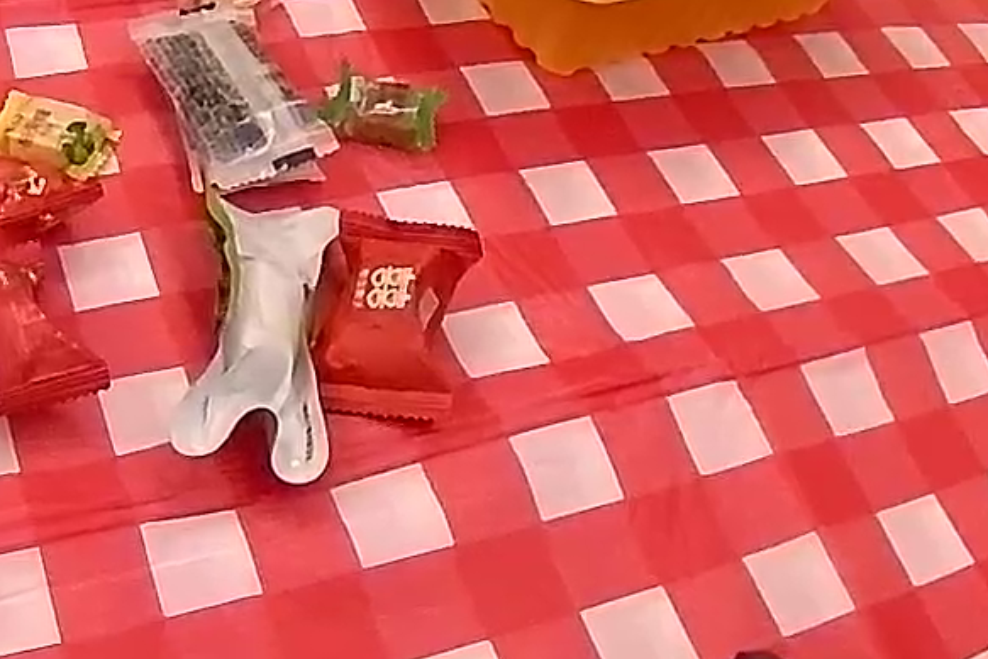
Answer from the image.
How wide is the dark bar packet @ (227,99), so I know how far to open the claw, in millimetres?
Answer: Looks like 39 millimetres.
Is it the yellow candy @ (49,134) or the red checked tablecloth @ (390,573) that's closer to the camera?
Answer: Going with the red checked tablecloth.
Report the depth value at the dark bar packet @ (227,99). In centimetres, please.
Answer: About 42.6 centimetres.
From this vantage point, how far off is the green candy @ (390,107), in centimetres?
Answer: About 44.7 centimetres.
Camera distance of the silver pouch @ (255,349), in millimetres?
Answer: Maybe 356 millimetres.
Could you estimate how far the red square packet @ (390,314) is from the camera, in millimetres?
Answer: Around 371 millimetres.
